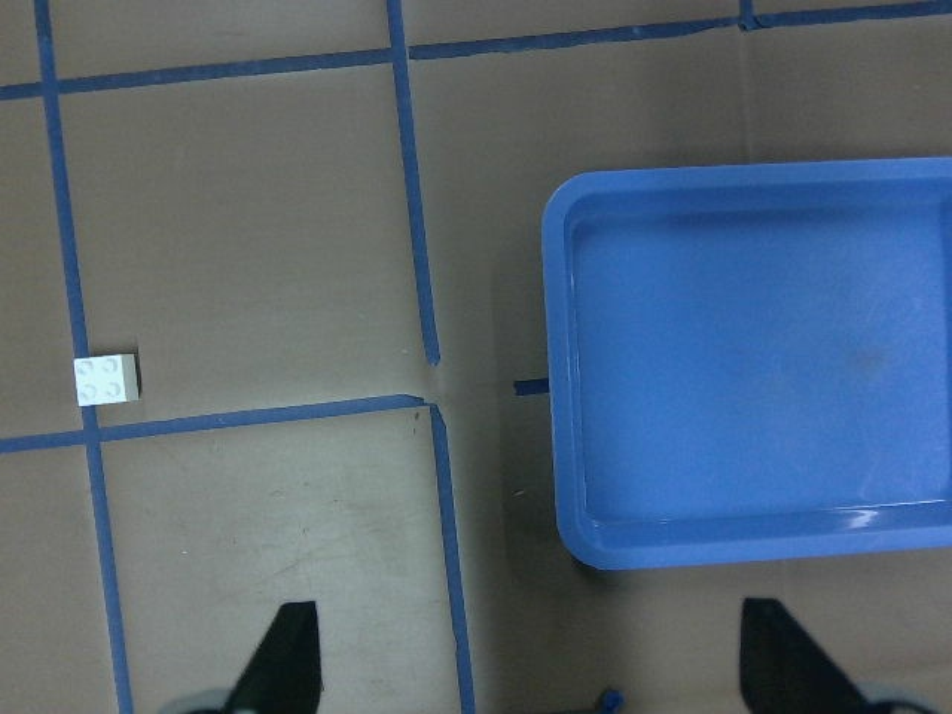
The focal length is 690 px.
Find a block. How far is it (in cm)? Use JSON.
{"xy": [107, 380], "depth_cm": 47.5}
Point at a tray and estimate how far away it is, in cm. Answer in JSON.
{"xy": [554, 372], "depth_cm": 45.6}
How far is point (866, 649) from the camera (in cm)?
50.1
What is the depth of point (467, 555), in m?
0.490
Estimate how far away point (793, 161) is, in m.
0.490
